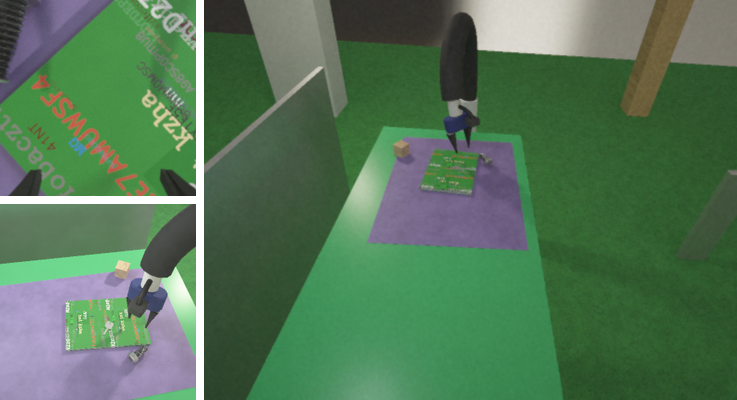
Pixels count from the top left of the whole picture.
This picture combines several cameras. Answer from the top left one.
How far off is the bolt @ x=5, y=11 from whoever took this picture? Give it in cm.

12.6 cm.

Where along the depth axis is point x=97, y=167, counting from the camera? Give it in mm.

143 mm.

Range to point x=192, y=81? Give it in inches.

5.6 in.

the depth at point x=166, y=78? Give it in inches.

5.6 in.

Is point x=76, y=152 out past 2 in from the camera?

Yes.

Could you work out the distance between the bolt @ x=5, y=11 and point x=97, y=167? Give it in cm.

9.1 cm.

